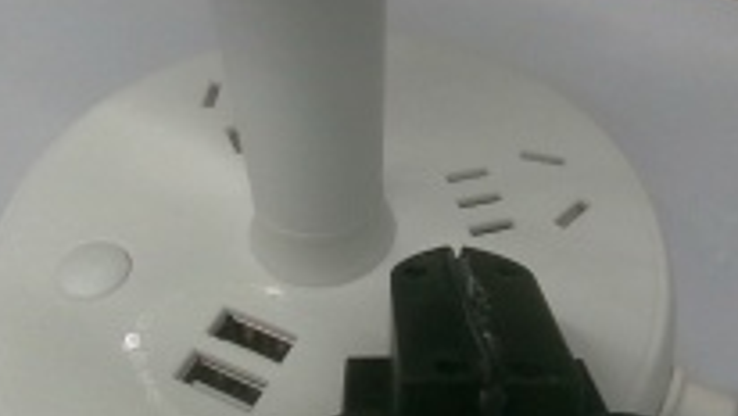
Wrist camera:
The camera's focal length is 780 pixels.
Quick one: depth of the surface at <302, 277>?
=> Roughly 5 inches.
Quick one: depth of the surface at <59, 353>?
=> Roughly 5 inches.
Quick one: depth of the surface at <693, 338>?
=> Roughly 6 inches.
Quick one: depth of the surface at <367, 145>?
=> Roughly 4 inches.
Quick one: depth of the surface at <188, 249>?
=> Roughly 5 inches.
